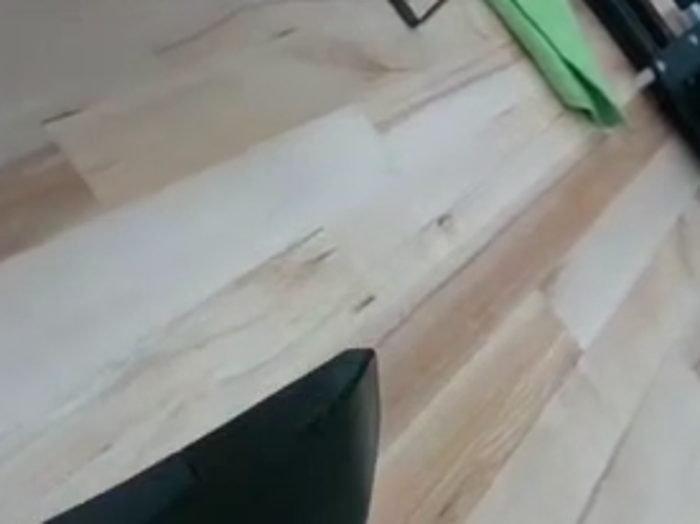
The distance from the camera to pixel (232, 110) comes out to 36.8 centimeters.
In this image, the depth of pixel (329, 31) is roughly 43.2 centimeters.
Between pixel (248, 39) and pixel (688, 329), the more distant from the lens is pixel (688, 329).
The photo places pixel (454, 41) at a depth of 50.4 centimeters.
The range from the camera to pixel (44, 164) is 30.4 centimeters.
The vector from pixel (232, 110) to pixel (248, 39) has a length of 4.7 centimeters.
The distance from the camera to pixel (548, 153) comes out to 50.7 centimeters.
